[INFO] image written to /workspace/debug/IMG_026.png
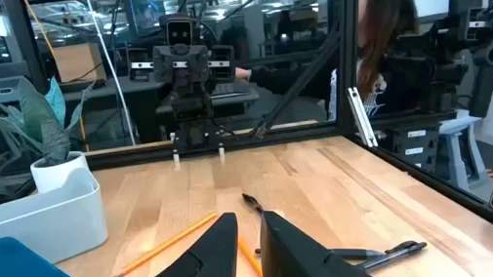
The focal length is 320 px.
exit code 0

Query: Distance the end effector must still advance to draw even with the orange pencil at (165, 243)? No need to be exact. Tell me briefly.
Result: Still 11 inches.
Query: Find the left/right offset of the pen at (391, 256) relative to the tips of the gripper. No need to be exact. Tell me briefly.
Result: Just about 7 inches to the right.
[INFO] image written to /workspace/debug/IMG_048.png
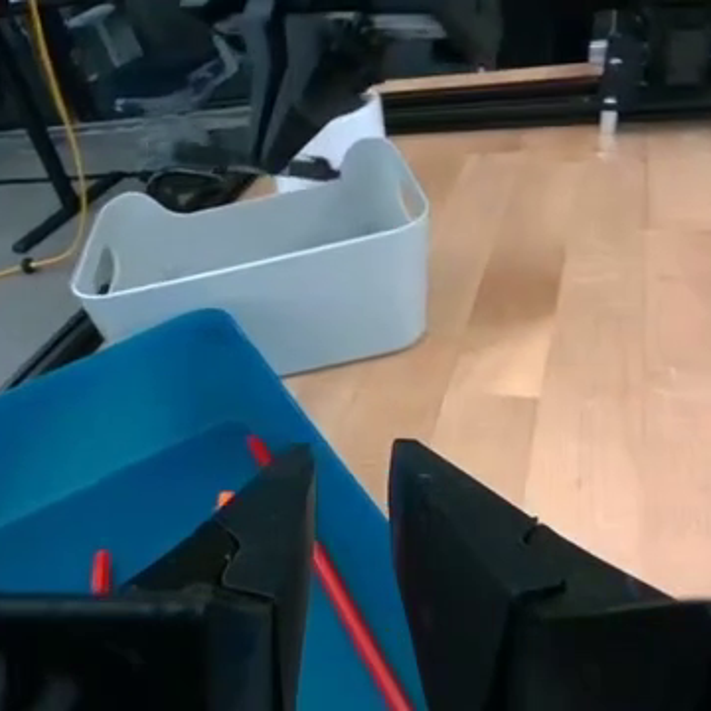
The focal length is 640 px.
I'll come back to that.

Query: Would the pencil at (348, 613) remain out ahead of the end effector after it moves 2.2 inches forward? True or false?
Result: true
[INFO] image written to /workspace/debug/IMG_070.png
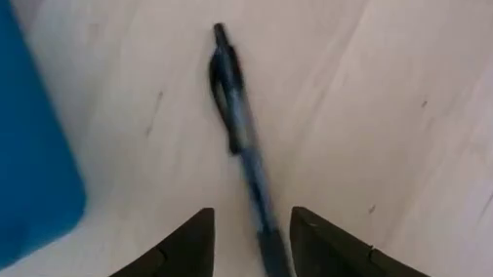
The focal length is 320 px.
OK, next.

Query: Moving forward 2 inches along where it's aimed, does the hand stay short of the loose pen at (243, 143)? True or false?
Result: false
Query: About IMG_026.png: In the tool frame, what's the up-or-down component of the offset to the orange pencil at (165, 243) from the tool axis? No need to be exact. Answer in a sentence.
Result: That's 7 inches down, gripper frame.
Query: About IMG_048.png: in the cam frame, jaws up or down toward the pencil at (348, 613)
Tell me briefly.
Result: Down in the wrist-cam view.
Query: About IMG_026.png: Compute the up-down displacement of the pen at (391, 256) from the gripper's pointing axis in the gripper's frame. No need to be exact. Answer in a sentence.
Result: You need 6 inches down.
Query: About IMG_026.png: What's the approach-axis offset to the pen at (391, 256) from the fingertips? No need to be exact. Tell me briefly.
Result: Around 8 inches forward.
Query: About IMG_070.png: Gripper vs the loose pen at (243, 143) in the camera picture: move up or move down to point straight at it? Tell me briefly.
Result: Up, in the image.
